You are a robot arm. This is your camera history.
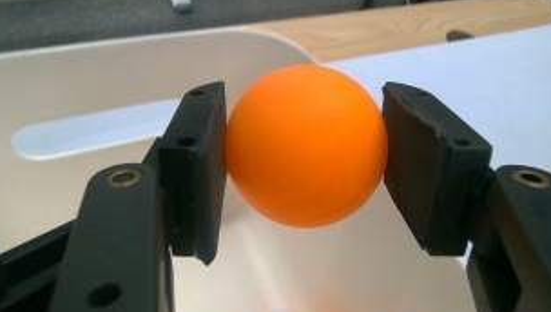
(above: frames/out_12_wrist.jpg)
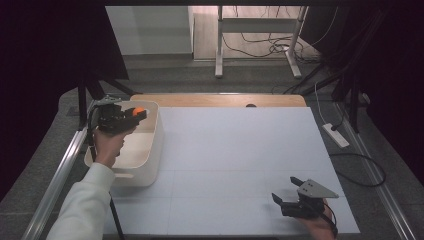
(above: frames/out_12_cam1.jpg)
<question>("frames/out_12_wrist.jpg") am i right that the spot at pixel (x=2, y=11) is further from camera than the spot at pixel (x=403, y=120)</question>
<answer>yes</answer>
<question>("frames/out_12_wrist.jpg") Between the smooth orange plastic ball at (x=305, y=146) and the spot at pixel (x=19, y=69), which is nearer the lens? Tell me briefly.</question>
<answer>It's the smooth orange plastic ball at (x=305, y=146).</answer>
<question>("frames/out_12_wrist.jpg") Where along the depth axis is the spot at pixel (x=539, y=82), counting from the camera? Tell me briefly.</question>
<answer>Around 17.5 inches.</answer>
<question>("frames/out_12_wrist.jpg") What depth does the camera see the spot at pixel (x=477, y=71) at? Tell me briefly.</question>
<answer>Its depth is about 17.2 inches.</answer>
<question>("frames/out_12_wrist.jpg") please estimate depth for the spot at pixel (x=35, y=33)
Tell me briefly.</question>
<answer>Close to 52.3 inches.</answer>
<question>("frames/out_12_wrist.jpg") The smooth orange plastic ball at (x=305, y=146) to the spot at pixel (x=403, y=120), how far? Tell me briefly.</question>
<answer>I get 1.0 inches.</answer>
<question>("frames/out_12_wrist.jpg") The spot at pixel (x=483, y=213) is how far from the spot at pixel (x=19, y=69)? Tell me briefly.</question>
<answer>About 6.5 inches apart.</answer>
